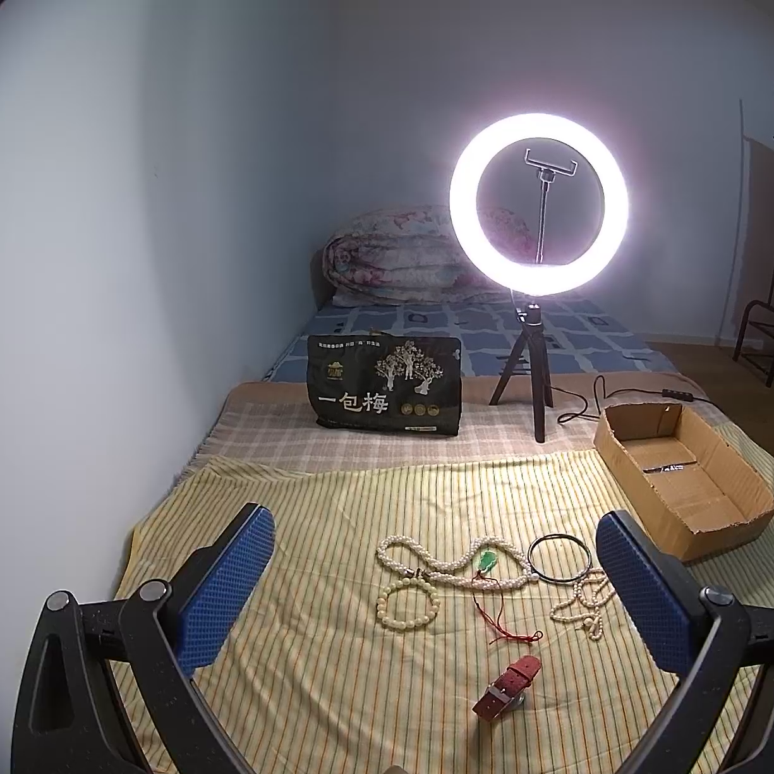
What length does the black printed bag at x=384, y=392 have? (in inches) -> Roughly 9.4 inches.
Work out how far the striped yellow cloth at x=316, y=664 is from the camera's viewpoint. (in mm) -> The camera is 272 millimetres from the striped yellow cloth at x=316, y=664.
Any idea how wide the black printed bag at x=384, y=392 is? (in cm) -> Close to 14.9 centimetres.
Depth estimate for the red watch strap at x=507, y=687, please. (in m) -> It's about 0.217 metres away.
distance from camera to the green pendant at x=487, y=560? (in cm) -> The camera is 38.1 centimetres from the green pendant at x=487, y=560.
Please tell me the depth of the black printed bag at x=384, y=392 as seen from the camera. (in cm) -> I'd say 57.5 centimetres.
